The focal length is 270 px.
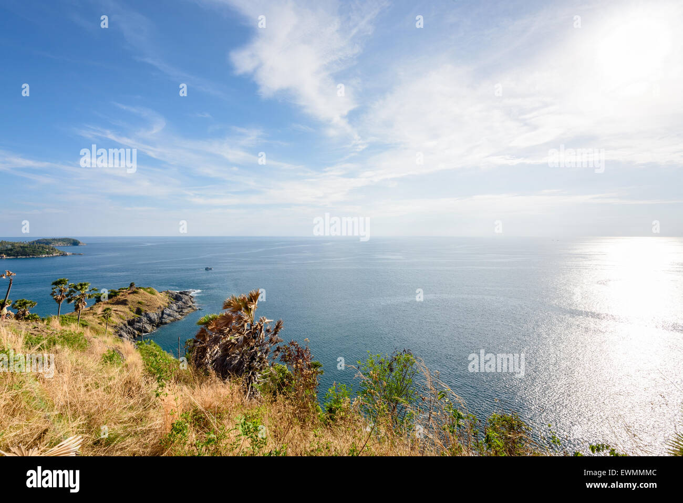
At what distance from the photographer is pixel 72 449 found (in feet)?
7.79

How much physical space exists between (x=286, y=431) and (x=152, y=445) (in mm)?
2296

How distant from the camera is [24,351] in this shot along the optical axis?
643 centimetres

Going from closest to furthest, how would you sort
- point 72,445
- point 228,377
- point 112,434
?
point 72,445 → point 112,434 → point 228,377

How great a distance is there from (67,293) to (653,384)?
7202 centimetres

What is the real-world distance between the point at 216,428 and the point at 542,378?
39.3 meters

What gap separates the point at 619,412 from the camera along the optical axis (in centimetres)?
2681

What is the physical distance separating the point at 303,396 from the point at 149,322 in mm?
52543

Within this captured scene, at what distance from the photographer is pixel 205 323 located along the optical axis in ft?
47.6

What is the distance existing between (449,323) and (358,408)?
150 ft

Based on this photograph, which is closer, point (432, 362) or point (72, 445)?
point (72, 445)

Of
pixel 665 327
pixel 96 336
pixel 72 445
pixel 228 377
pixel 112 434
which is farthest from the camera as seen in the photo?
pixel 665 327

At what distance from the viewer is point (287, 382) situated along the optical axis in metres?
13.8

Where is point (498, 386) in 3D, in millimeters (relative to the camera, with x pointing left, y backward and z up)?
(-16950, -29422, -14594)

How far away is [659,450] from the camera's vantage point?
2117 centimetres

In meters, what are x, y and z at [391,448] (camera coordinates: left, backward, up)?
(-0.93, -5.04, -3.64)

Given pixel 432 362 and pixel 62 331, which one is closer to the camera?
pixel 62 331

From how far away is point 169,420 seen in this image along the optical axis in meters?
5.11

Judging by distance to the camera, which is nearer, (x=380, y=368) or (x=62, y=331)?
(x=62, y=331)

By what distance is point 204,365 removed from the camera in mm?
12531

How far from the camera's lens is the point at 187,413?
5.50 metres

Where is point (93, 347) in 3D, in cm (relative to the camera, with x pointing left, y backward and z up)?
(968, -1064, -376)

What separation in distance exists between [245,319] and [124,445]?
730 cm
